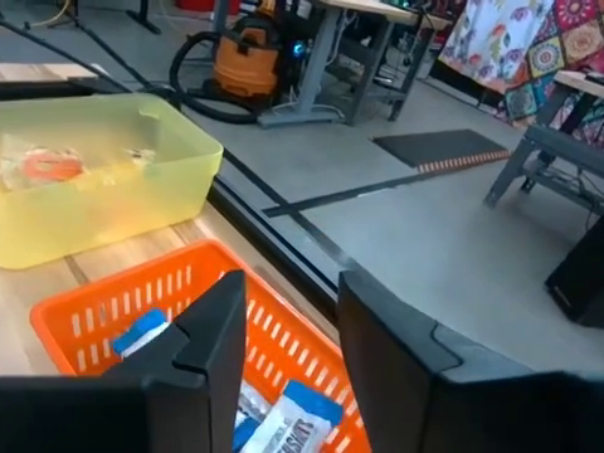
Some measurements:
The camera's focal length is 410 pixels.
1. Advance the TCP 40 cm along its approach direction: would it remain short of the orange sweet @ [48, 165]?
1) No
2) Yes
1) No
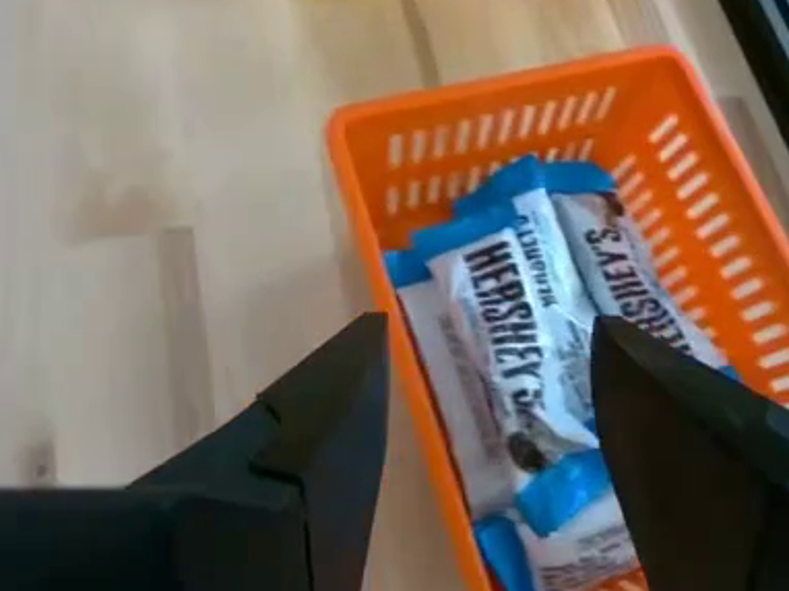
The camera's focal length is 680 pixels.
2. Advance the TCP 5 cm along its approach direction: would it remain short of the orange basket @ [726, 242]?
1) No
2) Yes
2) Yes
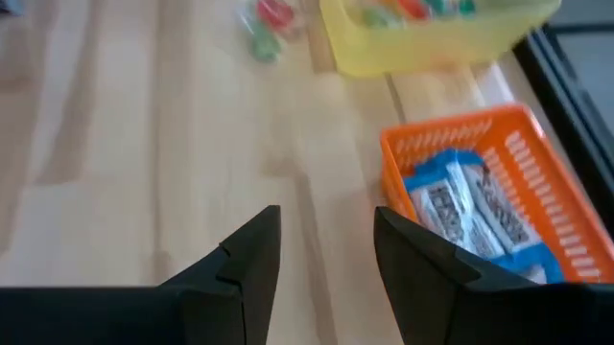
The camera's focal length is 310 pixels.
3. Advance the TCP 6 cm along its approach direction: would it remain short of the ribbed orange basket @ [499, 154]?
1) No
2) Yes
2) Yes
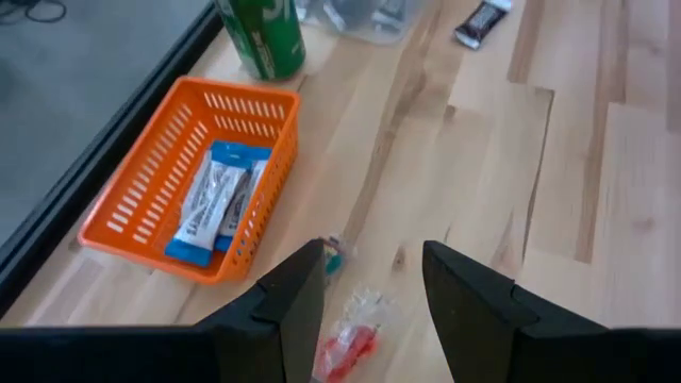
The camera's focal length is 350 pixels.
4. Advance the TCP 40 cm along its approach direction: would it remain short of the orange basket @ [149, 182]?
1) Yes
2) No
2) No
